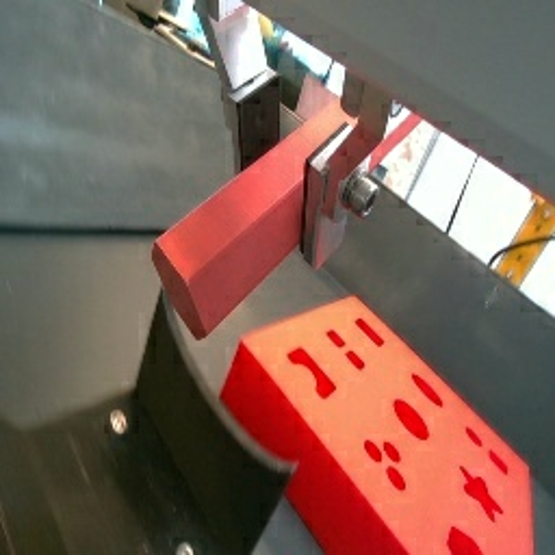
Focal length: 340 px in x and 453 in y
> Camera distance of pixel (217,300)?
A: 6 centimetres
B: 12 centimetres
B: 12 centimetres
> Would pixel (365,343) be more than 75 centimetres from the camera in this shot?
A: No
B: Yes
A: No
> In this picture, how far from the camera is pixel (282,415)?
A: 17 centimetres
B: 25 centimetres
B: 25 centimetres
> Which lies at a shorter distance from the camera: pixel (131,317) or pixel (161,488)?
A: pixel (161,488)
B: pixel (131,317)
A: pixel (161,488)
